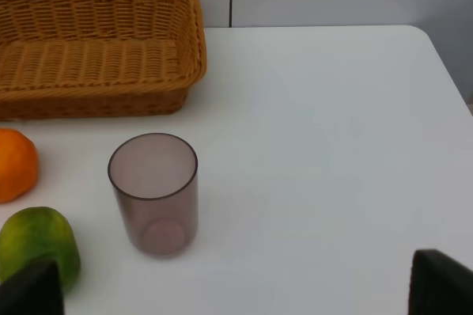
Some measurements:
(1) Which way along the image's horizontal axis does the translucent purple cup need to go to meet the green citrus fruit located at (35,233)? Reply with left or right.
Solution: left
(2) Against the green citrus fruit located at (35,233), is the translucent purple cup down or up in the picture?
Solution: up
